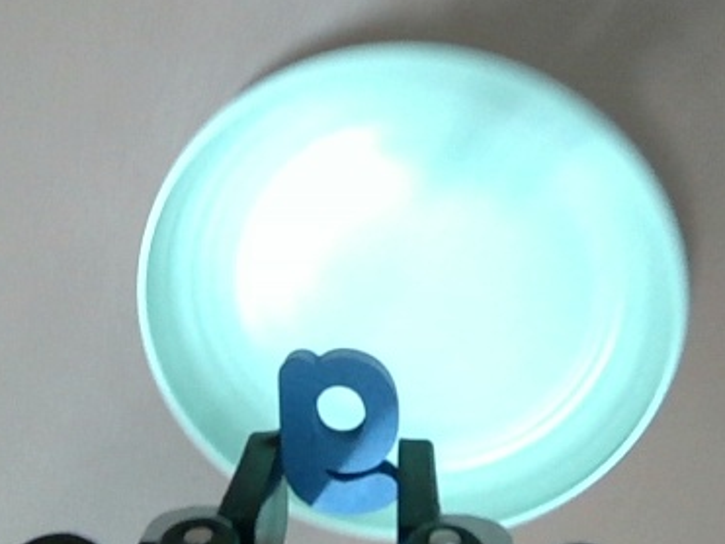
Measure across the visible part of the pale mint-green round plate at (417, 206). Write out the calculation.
Actual size ≈ 19.4 cm
Opposite edges: (149, 224), (684, 322)
Size in pixels = sqrt((684 - 149)^2 + (322 - 224)^2) = 544 px
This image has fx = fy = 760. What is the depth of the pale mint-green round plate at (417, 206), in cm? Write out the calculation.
Distance from the camera = focal length * actual size / size in pixels = 760 * 19.4 / 544 = 27.1 cm
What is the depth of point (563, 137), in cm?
25.8
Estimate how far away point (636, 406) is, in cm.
28.6
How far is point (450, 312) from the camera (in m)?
0.297
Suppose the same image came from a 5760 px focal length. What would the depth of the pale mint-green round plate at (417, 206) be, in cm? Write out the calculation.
Distance from the camera = focal length * actual size / size in pixels = 5760 * 19.4 / 544 = 205.4 cm
